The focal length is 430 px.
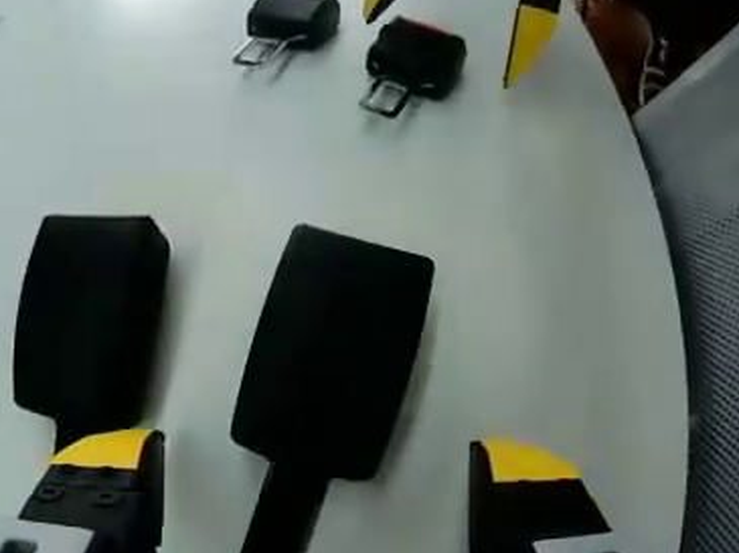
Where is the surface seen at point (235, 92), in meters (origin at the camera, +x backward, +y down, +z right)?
(-0.211, -0.101, -0.072)

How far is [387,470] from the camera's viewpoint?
0.455 feet

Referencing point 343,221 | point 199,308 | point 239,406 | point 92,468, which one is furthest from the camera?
point 343,221

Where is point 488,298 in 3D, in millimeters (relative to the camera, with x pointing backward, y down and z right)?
(-175, 10, 50)

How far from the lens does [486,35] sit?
10.85 inches

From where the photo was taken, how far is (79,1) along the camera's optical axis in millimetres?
252

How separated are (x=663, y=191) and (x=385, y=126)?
0.599ft

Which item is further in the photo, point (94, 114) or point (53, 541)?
point (94, 114)

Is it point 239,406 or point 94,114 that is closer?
point 239,406

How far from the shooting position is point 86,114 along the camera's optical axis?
0.19 metres

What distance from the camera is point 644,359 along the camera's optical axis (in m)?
0.17

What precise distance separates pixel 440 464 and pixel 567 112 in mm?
226

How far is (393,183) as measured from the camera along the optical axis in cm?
19.5

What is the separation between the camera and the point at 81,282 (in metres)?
0.12

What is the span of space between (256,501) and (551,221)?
0.18 metres

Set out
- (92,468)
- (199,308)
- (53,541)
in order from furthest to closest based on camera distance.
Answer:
(199,308) > (92,468) > (53,541)

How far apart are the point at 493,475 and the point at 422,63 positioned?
20.2 centimetres

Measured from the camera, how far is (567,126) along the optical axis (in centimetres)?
23.9

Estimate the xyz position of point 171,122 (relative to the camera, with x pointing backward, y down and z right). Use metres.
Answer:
(-0.194, -0.079, -0.102)

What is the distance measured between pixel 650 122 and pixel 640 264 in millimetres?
119

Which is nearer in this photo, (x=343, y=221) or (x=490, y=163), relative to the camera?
(x=343, y=221)

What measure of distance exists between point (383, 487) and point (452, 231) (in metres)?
0.11

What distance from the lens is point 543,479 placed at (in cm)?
8.7
